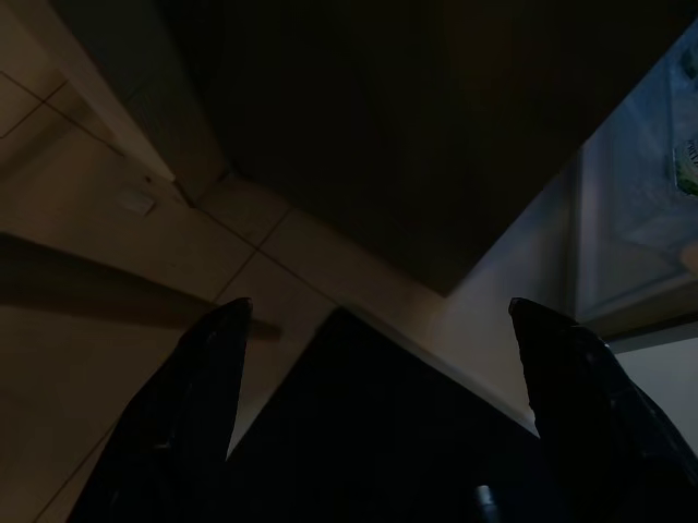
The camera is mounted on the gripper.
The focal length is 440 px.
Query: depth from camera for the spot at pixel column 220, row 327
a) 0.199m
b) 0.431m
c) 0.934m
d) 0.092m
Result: d) 0.092m
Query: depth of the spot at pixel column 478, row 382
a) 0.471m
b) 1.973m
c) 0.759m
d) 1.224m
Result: c) 0.759m
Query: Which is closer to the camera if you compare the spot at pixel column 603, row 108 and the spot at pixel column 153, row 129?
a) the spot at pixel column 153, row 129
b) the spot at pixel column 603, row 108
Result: b) the spot at pixel column 603, row 108
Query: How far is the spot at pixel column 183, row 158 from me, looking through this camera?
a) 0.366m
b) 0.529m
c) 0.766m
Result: c) 0.766m
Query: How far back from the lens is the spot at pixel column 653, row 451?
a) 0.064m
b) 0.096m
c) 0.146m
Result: a) 0.064m
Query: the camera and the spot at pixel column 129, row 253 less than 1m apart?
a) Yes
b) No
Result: a) Yes
